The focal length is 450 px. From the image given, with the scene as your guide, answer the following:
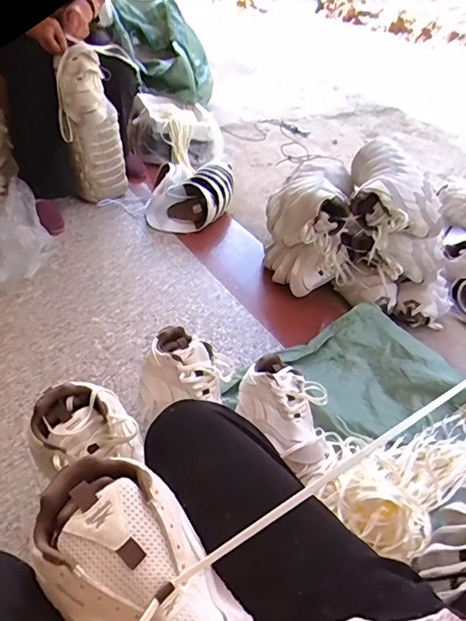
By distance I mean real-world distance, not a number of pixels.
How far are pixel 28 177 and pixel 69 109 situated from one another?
39.3 cm

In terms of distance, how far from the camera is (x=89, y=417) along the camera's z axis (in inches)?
25.85

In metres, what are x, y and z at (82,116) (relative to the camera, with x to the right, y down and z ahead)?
(-0.445, -0.574, 1.335)

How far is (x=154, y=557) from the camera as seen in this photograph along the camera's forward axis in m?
0.36

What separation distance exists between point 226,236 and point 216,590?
120.3 centimetres

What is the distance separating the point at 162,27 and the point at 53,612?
92.64 inches

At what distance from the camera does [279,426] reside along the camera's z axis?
846 millimetres

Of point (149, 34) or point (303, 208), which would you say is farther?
point (149, 34)

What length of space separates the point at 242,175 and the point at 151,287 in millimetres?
931

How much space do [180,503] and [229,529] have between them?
0.185ft

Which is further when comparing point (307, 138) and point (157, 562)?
point (307, 138)

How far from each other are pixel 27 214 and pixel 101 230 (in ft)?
0.72

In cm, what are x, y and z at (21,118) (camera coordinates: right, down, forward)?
(-68.7, -62.6, 147.2)

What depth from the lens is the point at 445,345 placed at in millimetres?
1288

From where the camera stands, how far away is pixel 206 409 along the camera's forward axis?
49.0cm

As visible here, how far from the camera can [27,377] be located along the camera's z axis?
39.73 inches

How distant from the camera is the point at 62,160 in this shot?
151.7cm

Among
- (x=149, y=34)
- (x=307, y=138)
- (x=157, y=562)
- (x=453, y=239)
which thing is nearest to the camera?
(x=157, y=562)

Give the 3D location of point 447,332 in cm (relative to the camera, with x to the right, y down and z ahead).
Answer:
(63.7, 6.6, 134.1)

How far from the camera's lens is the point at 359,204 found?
1.14 meters

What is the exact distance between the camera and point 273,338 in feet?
3.77

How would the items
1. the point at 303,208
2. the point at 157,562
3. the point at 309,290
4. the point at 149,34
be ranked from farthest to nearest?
the point at 149,34
the point at 309,290
the point at 303,208
the point at 157,562

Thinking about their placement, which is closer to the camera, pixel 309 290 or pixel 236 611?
pixel 236 611
